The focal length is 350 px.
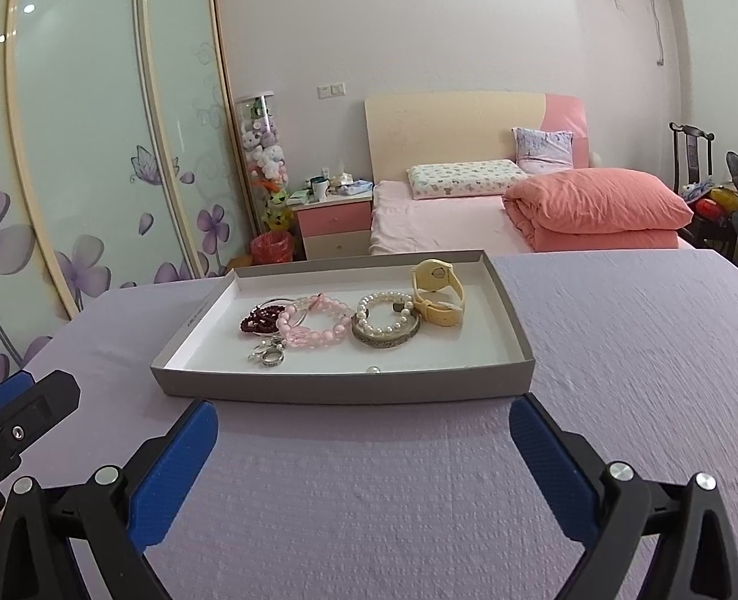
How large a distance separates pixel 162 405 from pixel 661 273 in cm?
62.5

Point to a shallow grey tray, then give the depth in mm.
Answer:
(343, 387), 251 mm

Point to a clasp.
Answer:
(268,357)

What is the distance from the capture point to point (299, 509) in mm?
189

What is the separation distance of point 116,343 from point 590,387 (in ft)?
1.764

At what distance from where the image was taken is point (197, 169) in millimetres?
1643

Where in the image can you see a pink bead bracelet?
[314, 327]

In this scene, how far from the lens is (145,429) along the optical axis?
0.253 meters

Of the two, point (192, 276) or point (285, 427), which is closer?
point (285, 427)

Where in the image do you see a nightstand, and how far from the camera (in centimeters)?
[334, 218], 200.3 centimeters

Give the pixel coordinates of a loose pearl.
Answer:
[374,370]

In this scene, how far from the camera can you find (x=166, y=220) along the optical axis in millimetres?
1413

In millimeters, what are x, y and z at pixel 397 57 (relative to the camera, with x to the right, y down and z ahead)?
(184, -1502, 1810)

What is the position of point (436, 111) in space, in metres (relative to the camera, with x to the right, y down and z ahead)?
(0.419, -1.158, 1.916)

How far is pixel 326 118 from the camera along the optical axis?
2.025 m

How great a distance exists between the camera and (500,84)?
1.837 meters

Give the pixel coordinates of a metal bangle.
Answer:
(385, 322)

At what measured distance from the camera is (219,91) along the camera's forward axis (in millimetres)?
1826

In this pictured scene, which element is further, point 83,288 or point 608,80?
point 608,80

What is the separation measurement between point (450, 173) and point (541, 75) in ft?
3.442

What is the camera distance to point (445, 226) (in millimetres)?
1408

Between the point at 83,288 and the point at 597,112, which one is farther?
the point at 597,112

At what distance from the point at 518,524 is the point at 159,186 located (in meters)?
1.709
